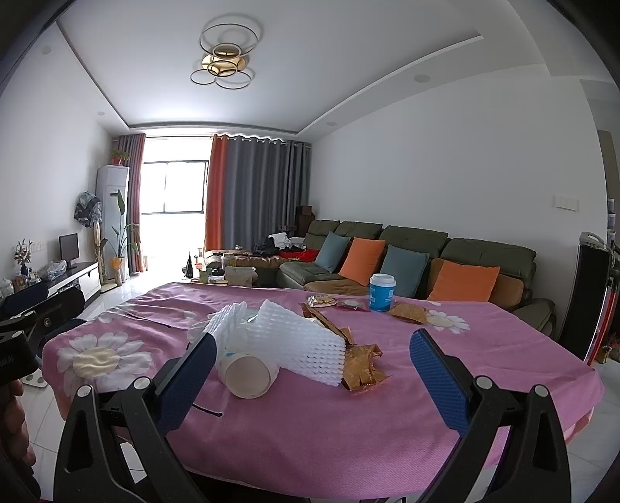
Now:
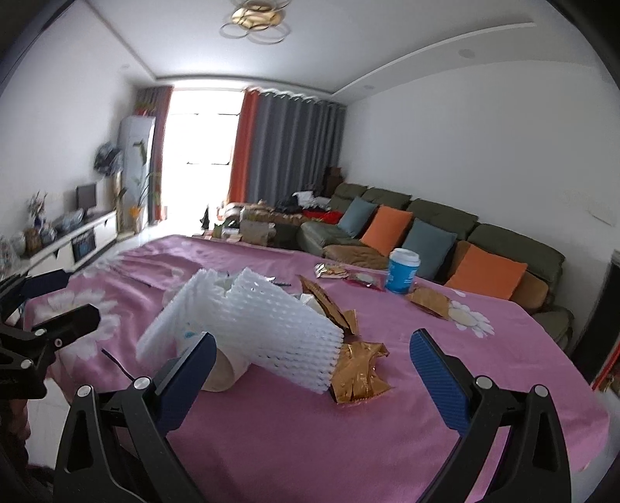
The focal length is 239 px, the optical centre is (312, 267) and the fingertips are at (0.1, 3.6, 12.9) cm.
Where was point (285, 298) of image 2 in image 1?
[299, 319]
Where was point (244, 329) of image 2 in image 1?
[273, 343]
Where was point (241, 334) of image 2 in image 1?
[271, 347]
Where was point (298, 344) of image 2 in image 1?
[314, 351]
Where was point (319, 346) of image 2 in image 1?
[329, 350]
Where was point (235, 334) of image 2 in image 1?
[267, 347]
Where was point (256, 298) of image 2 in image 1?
[278, 320]
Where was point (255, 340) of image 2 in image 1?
[282, 351]
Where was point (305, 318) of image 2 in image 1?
[316, 332]
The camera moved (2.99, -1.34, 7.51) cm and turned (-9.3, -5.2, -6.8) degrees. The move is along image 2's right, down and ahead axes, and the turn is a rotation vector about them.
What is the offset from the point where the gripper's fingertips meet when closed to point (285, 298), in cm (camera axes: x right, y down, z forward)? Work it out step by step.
Same point in image 1: (299, 319)
Lens distortion: small
Without the rotation = (299, 319) rotated by (9.3, 5.2, 6.8) degrees = (317, 279)
Shift in x = 317 - 285 = 32 px
Pixels from centre = 317 - 312 = 5 px
Depth = (focal length * move right - pixels from centre * move ahead) / shift = (239 * 2.99 - 5 * 7.51) / 32 = (714.61 - 37.55) / 32 = 677.06 / 32 = 21.2 cm
Right of the camera = (x - centre x) * depth / focal length = (285 - 312) * 21.2 / 239 = -2.4 cm
Down from the camera = (y - centre y) * depth / focal length = (298 - 267) * 21.2 / 239 = 2.7 cm
From the fingertips = (right, down, depth) - fingertips = (-2.4, 2.7, 21.2) - (0.1, 3.6, 12.9) = (-2.5, -0.9, 8.3) cm
Between the fingers? no
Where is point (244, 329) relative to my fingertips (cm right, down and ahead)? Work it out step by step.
Same point in image 1: (273, 343)
Lens distortion: small
Without the rotation = (273, 343) rotated by (9.3, 5.2, 6.8) degrees = (290, 298)
Shift in x = 290 - 244 = 46 px
Pixels from centre = 290 - 312 = -22 px
Depth = (focal length * move right - pixels from centre * move ahead) / shift = (239 * 2.99 - (-22) * 7.51) / 46 = (714.61 - (-165.22)) / 46 = 879.83 / 46 = 19.1 cm
Right of the camera: about -5.7 cm
Down from the camera: about 5.2 cm
From the fingertips = (right, down, depth) - fingertips = (-5.7, 5.2, 19.1) - (0.1, 3.6, 12.9) = (-5.8, 1.6, 6.2) cm
Between the fingers? no
